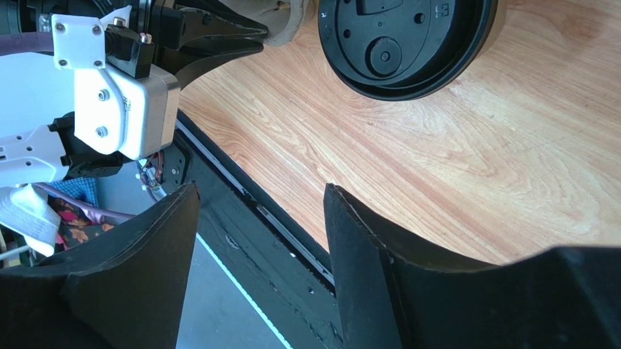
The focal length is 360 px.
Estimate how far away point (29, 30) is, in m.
0.22
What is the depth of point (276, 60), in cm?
36.4
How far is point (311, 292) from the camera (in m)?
0.40
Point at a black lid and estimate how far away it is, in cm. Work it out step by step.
Pixel: (408, 10)
Opposite edges: (319, 25), (491, 25)
Size in pixels = 491 - 319 = 172 px
Real size: about 8.1 cm
Depth = focal length * real size / size in pixels = 360 * 8.1 / 172 = 17.0 cm
